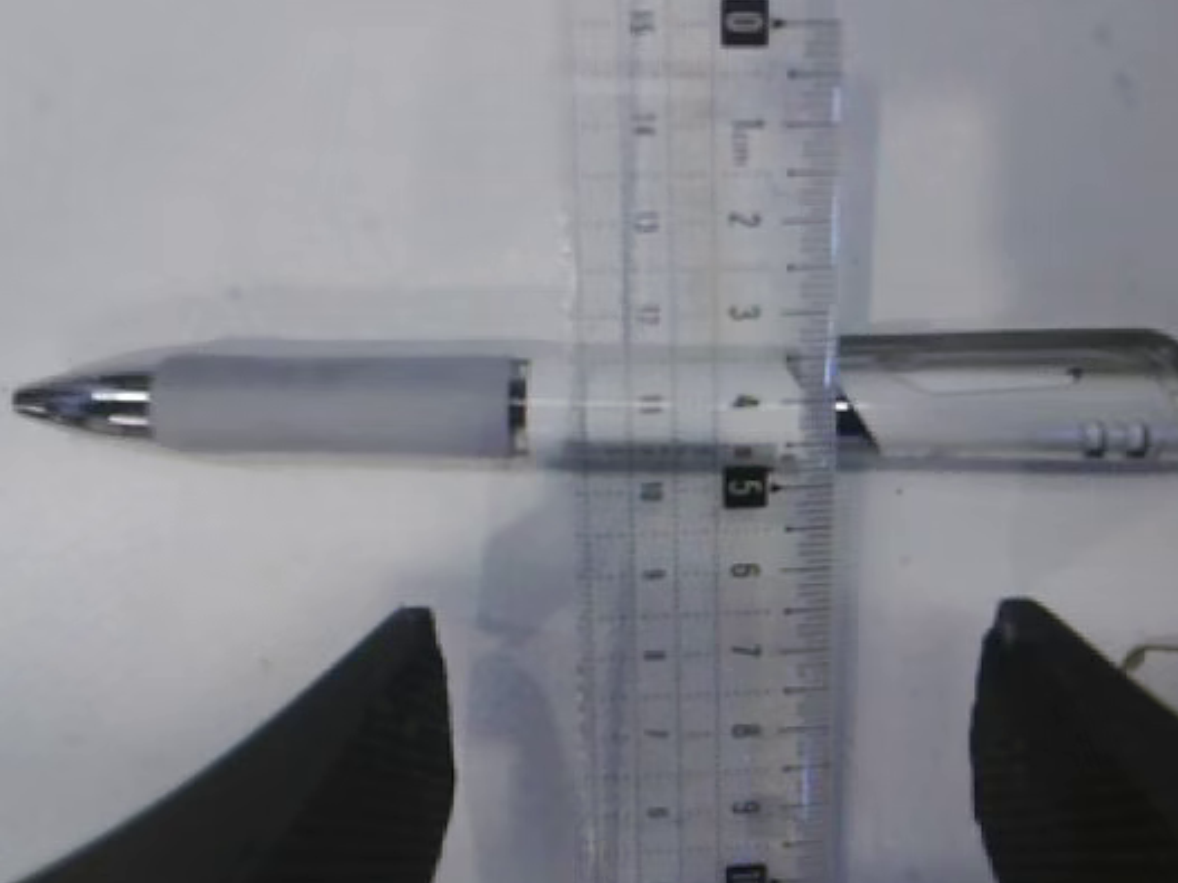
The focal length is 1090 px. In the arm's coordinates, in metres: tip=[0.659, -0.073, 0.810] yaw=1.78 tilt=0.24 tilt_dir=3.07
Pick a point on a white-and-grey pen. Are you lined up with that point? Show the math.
White-and-grey pen: at (1100, 396)
Going straight down, the gripper lands at: (699, 595)
Error right in the image ≈ 0.047 m
Error up in the image ≈ 0.025 m
Image right, in the arm's axes = (cos(yaw), sin(yaw)) = (cos(1.78), sin(1.78)) = (-0.208, 0.978)
Image up, in the arm's axes = (-sin(yaw), cos(yaw)) = (-0.978, -0.208)
Move = error right × image right + error up × image up = 0.047 × (-0.208, 0.978) + 0.025 × (-0.978, -0.208) = (-0.034, 0.041) m
New position = tip + move = (0.659, -0.073) + (-0.034, 0.041) = (0.625, -0.032) m
Distance to move = √((-0.034)² + 0.041²) = 0.053 m
Lined up (within 0.02 m)? 0.053 ≥ 0.02, so no
